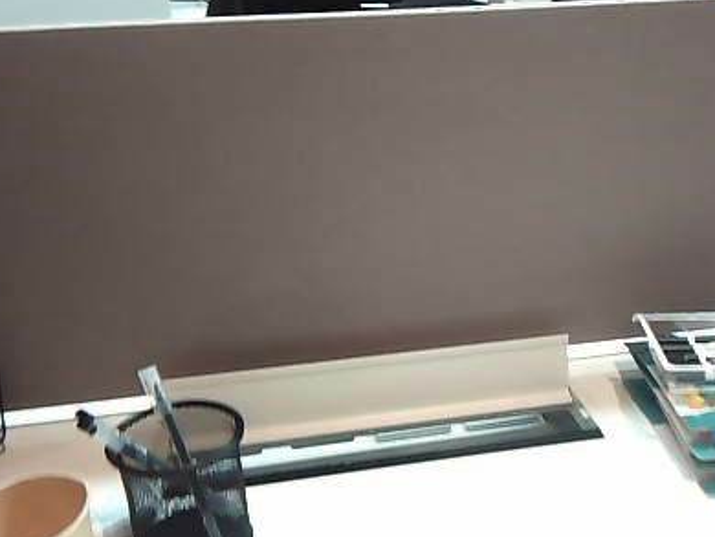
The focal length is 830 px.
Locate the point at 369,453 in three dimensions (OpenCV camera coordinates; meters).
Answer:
(0.010, 0.158, 0.703)

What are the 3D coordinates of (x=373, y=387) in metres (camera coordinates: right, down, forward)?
(0.014, 0.109, 0.754)

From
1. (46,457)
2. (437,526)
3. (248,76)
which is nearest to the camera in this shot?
(437,526)

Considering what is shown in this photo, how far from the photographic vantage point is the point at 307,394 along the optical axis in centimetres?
75.1

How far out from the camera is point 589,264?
775 millimetres

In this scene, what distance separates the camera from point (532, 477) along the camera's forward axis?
657 mm

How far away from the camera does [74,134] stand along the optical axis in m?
0.67

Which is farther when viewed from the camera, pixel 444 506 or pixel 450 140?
pixel 450 140

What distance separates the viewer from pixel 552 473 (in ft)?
2.17

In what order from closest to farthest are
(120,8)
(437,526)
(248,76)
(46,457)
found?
1. (437,526)
2. (248,76)
3. (46,457)
4. (120,8)

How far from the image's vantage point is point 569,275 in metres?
0.78

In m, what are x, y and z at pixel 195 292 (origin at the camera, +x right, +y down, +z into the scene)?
(-0.140, 0.021, 0.738)

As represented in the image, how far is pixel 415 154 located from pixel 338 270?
0.12m

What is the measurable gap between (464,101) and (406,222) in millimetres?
115

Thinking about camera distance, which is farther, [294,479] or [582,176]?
[582,176]

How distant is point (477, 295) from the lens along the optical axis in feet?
2.54

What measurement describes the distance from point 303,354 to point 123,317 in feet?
0.53

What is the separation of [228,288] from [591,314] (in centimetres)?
34.7

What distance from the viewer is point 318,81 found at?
2.221 ft

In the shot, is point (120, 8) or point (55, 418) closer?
point (55, 418)

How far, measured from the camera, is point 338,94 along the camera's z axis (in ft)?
2.24

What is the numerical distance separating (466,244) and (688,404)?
23.5 centimetres

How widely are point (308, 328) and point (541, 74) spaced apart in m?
0.30
